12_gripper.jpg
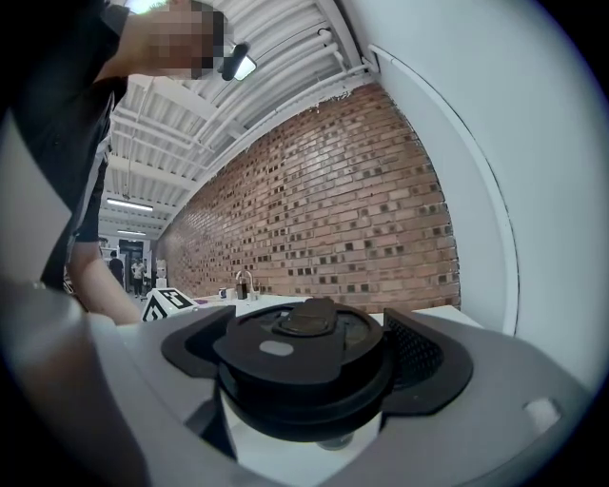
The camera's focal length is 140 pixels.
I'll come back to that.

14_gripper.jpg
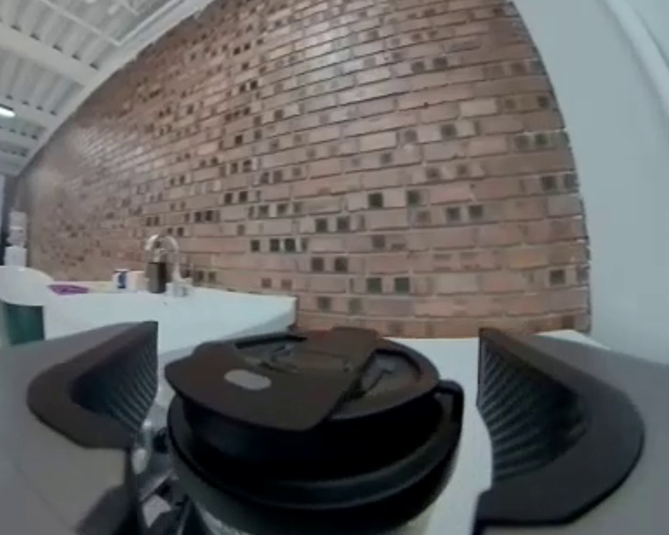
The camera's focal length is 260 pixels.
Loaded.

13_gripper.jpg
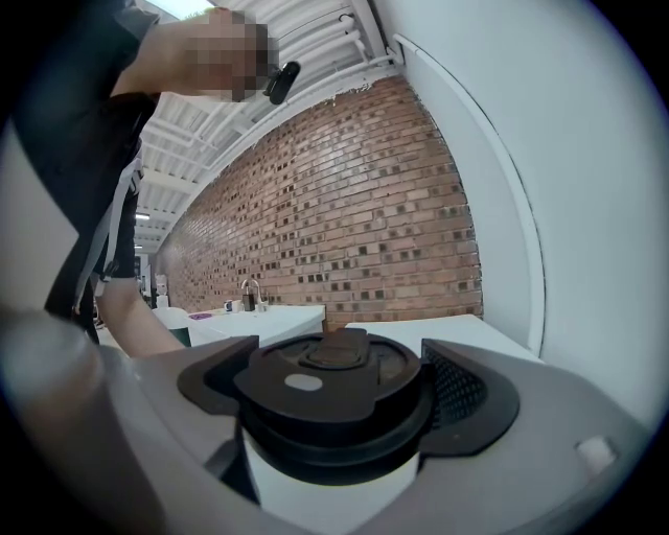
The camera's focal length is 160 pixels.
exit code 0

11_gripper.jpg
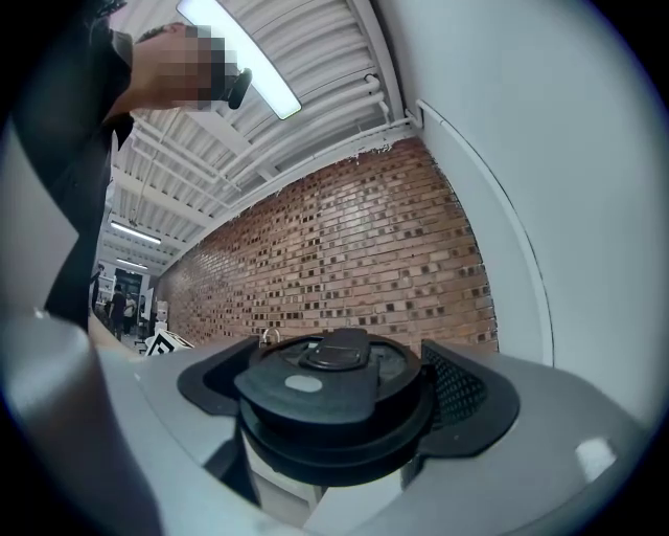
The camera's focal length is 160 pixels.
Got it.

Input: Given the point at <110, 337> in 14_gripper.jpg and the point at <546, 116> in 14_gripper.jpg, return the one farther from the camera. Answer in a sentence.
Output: Given the point at <110, 337> in 14_gripper.jpg and the point at <546, 116> in 14_gripper.jpg, the farther one from the lens is the point at <546, 116> in 14_gripper.jpg.
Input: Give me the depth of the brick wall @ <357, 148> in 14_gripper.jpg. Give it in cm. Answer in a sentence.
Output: The camera is separated from the brick wall @ <357, 148> in 14_gripper.jpg by 74.8 centimeters.
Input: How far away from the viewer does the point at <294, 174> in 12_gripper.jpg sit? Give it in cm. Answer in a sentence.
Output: The photo places the point at <294, 174> in 12_gripper.jpg at a depth of 107.5 centimeters.
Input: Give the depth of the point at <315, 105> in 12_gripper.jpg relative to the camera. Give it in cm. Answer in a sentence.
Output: Looking through the camera, the point at <315, 105> in 12_gripper.jpg is about 107.7 centimeters away.
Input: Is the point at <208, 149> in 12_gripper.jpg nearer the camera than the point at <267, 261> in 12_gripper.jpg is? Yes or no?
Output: no
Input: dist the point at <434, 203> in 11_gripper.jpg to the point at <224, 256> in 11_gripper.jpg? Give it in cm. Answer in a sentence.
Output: The 3D distance between the point at <434, 203> in 11_gripper.jpg and the point at <224, 256> in 11_gripper.jpg comes to 231.8 centimeters.
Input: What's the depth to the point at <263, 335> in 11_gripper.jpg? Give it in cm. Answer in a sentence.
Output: The distance between the lens and the point at <263, 335> in 11_gripper.jpg is 112.9 centimeters.
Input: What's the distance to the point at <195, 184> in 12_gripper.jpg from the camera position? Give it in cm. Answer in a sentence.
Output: By my estimate, the point at <195, 184> in 12_gripper.jpg is 253.5 centimeters from the camera.
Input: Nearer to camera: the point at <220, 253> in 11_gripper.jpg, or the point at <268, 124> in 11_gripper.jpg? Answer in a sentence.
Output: The point at <220, 253> in 11_gripper.jpg and the point at <268, 124> in 11_gripper.jpg differ in depth, and the closer of them is the point at <268, 124> in 11_gripper.jpg.
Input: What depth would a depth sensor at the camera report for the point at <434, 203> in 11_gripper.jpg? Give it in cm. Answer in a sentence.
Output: Measured from the camera, the point at <434, 203> in 11_gripper.jpg is 90.9 centimeters away.
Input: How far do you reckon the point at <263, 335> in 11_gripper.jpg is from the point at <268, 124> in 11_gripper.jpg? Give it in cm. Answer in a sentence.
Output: The actual distance between the point at <263, 335> in 11_gripper.jpg and the point at <268, 124> in 11_gripper.jpg is close to 206.7 centimeters.
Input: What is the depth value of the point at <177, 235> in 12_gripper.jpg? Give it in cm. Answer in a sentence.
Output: The point at <177, 235> in 12_gripper.jpg lies at roughly 262.6 centimeters from the camera.
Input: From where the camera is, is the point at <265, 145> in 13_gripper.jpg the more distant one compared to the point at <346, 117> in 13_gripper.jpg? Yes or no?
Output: yes
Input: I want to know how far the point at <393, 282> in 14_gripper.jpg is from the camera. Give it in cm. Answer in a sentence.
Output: Along the camera's viewing axis, the point at <393, 282> in 14_gripper.jpg is 74.6 centimeters out.
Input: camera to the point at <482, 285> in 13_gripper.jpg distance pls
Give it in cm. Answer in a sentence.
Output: From where the picture was taken, the point at <482, 285> in 13_gripper.jpg is about 59.3 centimeters away.
